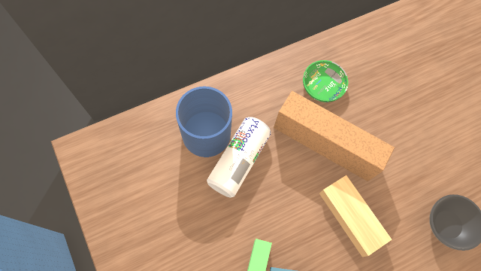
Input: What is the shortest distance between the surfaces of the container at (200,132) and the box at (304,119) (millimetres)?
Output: 77
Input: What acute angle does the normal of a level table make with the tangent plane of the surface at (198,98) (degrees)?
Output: 0
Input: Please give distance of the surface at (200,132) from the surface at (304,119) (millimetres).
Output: 187
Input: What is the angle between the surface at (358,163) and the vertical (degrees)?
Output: 0
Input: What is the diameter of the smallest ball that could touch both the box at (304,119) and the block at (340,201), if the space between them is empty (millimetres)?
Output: 20
